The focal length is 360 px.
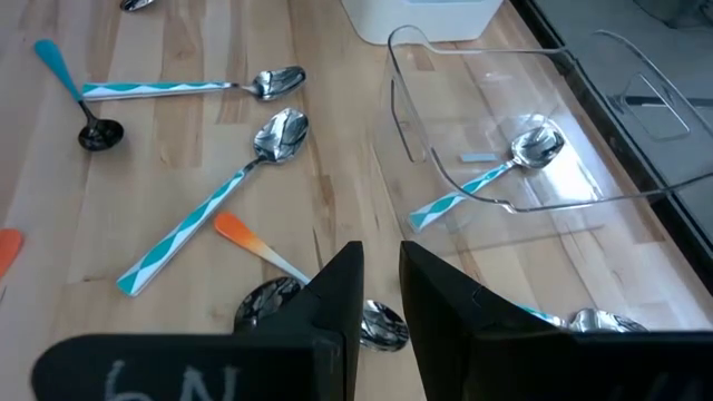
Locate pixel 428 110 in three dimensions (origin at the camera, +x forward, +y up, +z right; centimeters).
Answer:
(40.0, 9.6, 8.2)

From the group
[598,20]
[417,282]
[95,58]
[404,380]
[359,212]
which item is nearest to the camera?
[417,282]

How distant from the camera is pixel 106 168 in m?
0.29

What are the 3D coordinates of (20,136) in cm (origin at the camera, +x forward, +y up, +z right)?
(29.6, 5.0, -27.5)

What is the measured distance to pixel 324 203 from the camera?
31.6 centimetres

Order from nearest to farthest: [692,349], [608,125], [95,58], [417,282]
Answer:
[692,349] → [417,282] → [95,58] → [608,125]

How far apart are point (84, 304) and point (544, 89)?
0.52 m

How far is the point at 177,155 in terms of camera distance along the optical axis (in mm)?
313

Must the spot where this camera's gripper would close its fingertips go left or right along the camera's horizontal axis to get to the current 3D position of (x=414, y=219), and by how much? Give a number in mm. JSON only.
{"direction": "right", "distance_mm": 42}

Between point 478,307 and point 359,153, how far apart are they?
0.29m

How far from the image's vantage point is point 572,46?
20.20 inches

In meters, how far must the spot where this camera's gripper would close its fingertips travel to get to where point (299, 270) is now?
0.18

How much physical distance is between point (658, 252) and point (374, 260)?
0.943 feet

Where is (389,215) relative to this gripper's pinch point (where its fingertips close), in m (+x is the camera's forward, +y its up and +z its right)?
(0.212, 0.003, 0.020)

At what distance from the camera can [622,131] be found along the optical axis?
0.42 m

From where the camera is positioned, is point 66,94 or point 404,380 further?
point 66,94

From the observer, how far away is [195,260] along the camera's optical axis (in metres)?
0.27

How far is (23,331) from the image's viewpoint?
227 mm

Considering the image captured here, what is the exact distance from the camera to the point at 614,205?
14.76 inches

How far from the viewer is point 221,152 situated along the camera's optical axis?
32.3 cm

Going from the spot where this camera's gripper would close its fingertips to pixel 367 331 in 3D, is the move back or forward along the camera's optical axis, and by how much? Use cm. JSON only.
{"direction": "forward", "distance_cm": 13.6}

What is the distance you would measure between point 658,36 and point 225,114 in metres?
3.17

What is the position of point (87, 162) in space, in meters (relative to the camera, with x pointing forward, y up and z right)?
(0.295, 0.029, -0.219)

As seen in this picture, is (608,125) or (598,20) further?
(598,20)

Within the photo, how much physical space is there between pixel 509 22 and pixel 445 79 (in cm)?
19.6

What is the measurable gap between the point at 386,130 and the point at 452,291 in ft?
1.02

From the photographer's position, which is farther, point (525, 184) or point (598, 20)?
point (598, 20)
